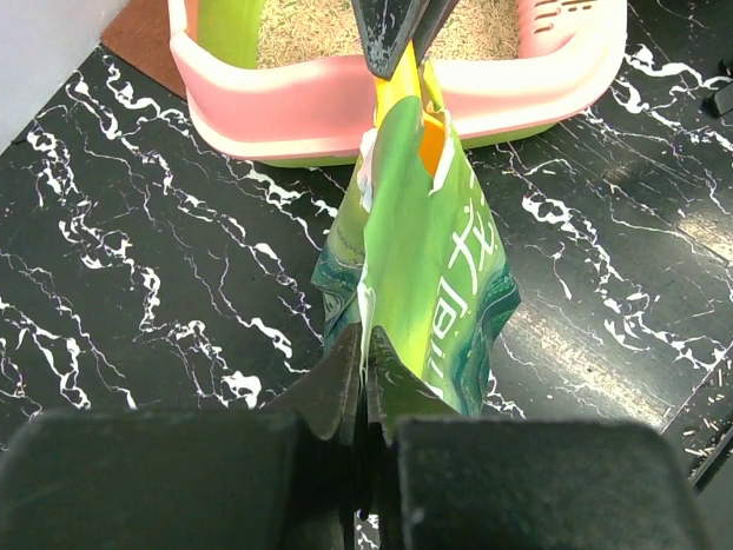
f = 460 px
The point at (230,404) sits 42.4 cm from the camera.
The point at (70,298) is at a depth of 47.9 cm.
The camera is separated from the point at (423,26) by 25.2 cm.
